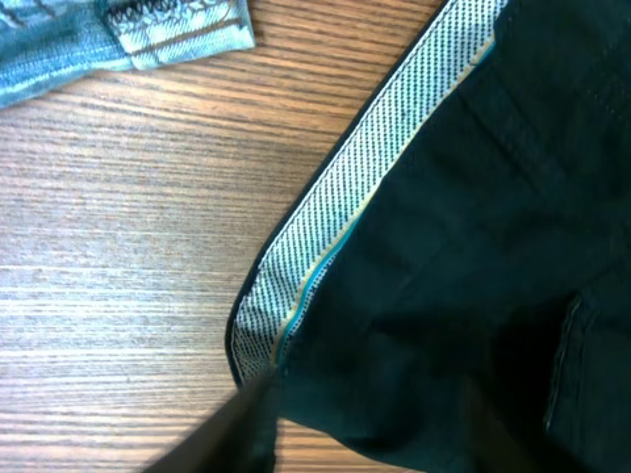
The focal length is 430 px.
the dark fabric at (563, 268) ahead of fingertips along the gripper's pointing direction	8 centimeters
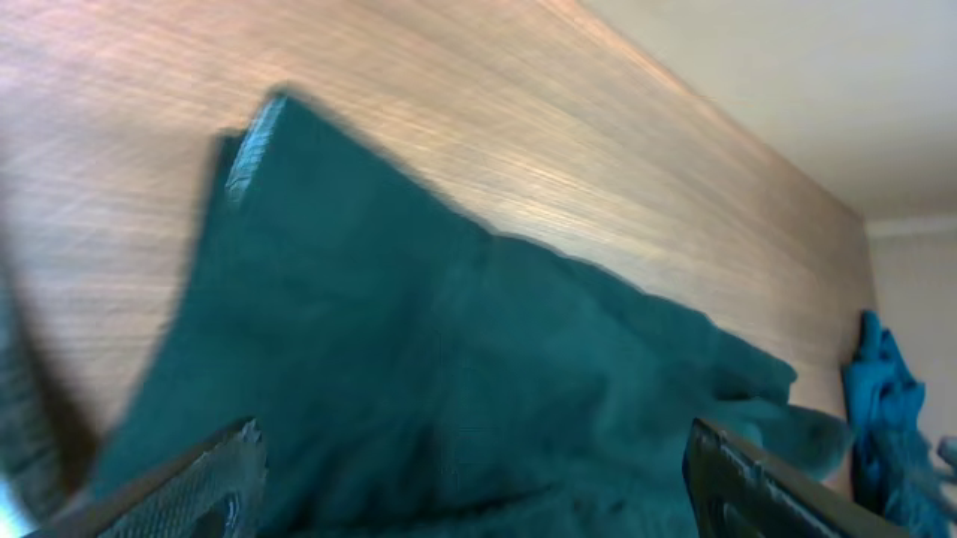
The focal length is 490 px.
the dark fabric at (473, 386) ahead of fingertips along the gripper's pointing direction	12 centimeters
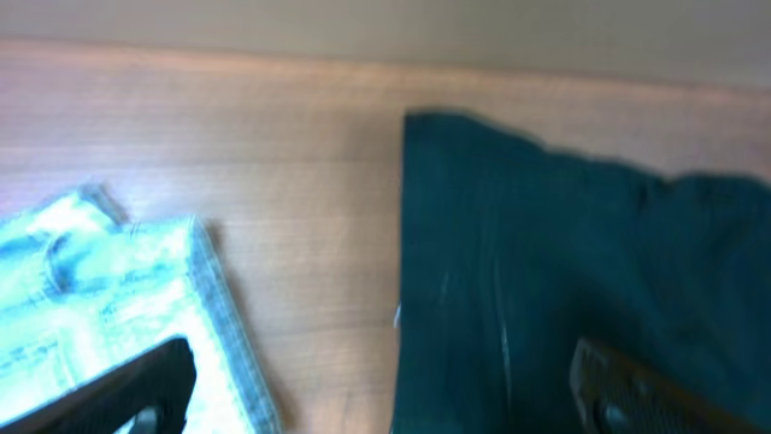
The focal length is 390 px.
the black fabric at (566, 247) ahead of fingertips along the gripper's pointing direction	22 centimeters
